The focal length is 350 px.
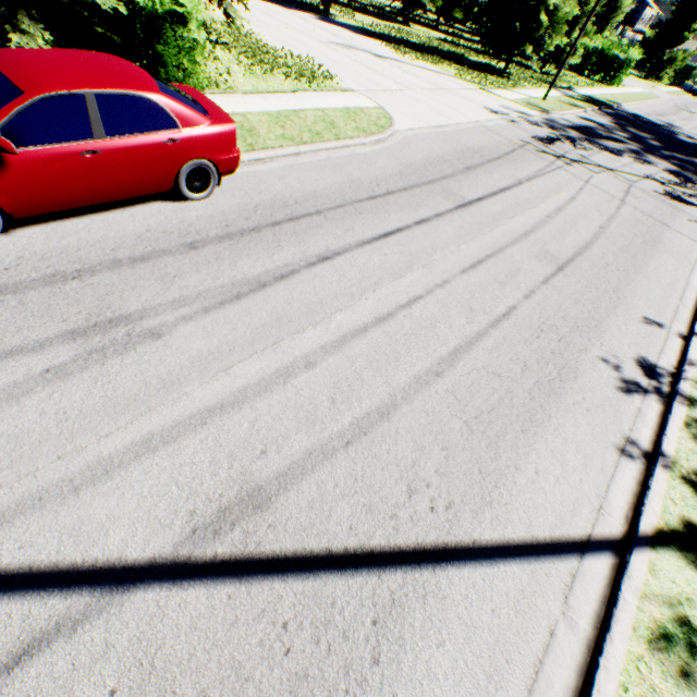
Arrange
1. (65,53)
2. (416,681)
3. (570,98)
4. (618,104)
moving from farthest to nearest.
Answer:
(618,104) → (570,98) → (65,53) → (416,681)

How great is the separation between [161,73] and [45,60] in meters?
4.69

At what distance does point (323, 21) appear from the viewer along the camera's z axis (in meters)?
20.8

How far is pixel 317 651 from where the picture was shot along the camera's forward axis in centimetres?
269

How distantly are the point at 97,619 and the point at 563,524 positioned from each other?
14.4 ft

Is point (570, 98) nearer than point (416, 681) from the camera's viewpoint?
No

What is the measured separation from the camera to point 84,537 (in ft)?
9.17

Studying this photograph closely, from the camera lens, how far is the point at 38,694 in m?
2.24

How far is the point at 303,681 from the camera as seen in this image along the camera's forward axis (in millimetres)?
2564

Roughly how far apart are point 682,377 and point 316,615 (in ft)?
22.6

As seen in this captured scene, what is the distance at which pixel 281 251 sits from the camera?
5.75 meters

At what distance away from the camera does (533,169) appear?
11641 millimetres

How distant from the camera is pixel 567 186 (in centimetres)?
1134

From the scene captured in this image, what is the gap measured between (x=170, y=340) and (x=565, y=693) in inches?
200

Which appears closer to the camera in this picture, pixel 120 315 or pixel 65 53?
pixel 120 315

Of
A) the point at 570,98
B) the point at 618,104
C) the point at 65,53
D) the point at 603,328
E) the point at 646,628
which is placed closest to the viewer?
the point at 646,628

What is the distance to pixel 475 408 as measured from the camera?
4.57 m

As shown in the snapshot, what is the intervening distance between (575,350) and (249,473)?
553 cm

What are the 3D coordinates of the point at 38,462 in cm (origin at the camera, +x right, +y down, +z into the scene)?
(-271, 100, 305)

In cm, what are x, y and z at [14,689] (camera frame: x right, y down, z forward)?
(-213, 218, 223)

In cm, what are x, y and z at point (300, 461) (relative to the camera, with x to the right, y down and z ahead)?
(-50, 116, 359)

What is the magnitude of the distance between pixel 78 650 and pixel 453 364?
4.63 meters

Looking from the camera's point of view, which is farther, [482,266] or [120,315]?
[482,266]
